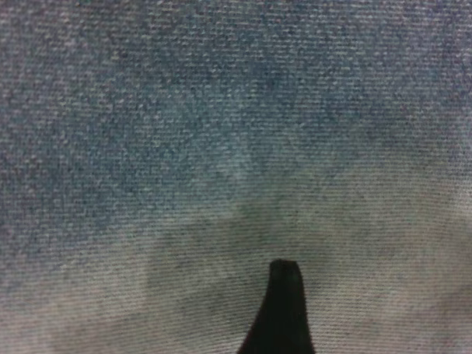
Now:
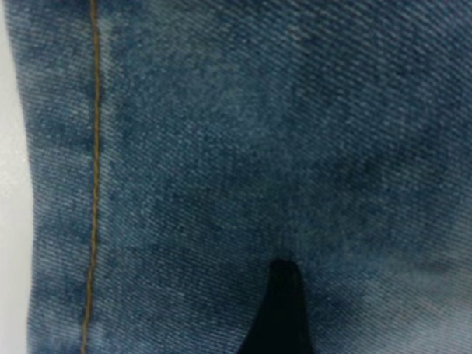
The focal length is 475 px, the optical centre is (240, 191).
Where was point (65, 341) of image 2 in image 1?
out of view
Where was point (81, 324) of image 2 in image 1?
out of view
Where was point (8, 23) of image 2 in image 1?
out of view
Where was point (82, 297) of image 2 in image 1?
out of view
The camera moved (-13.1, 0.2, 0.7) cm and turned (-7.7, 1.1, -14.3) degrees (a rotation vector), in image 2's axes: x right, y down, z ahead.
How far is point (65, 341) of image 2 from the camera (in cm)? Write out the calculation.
In image 1: out of view, so can't triangulate
Estimated depth ≈ 12.3 cm
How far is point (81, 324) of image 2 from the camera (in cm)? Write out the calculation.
In image 1: out of view, so can't triangulate
Estimated depth ≈ 12.2 cm
